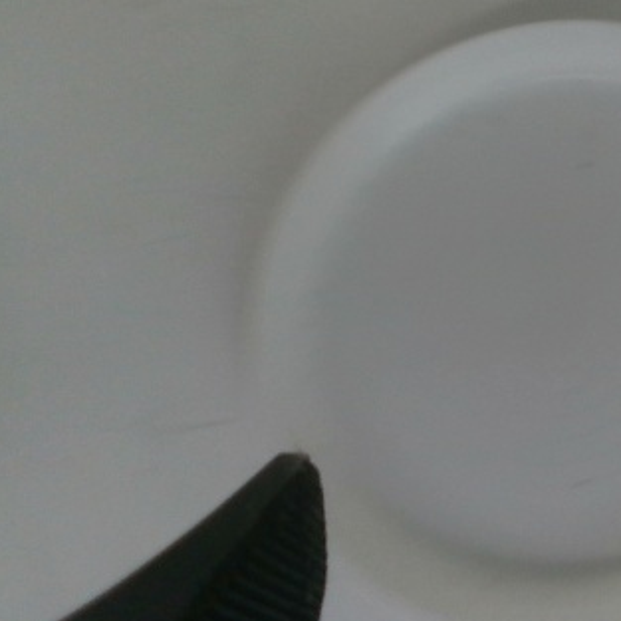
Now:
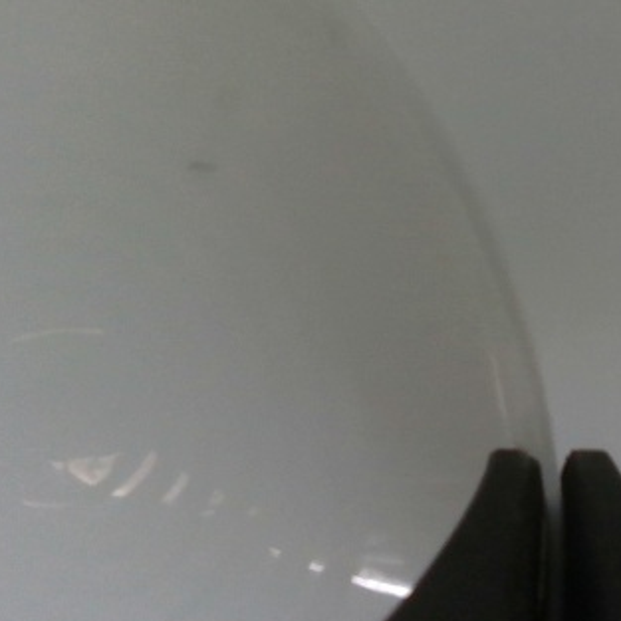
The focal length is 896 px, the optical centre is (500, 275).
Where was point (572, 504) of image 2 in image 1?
on the gripper
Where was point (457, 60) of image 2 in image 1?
out of view
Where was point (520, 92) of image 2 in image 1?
out of view
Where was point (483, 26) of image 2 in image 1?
out of view
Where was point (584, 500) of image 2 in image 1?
on the gripper
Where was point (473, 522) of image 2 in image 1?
on the gripper
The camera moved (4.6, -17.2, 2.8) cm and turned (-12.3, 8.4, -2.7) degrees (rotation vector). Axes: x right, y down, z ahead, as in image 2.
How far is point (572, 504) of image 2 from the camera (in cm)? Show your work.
In image 1: it moves with the camera, so can't triangulate
Estimated depth ~ 10.0 cm
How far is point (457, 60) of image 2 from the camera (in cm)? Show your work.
In image 1: out of view, so can't triangulate
Estimated depth ~ 25.8 cm
